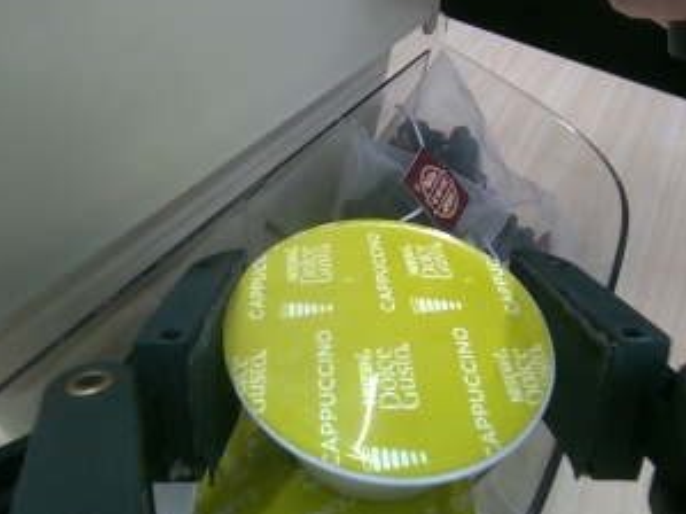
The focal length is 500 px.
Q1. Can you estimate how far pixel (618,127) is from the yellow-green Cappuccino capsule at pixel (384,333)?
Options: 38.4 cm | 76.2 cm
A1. 38.4 cm

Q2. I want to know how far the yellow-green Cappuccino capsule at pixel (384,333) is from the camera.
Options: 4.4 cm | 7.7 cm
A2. 7.7 cm

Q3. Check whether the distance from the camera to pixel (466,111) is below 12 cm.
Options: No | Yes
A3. No

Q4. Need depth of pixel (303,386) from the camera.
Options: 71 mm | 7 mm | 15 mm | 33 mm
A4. 71 mm

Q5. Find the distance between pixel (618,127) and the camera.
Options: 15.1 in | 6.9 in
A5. 15.1 in

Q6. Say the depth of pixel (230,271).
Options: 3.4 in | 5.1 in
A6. 3.4 in

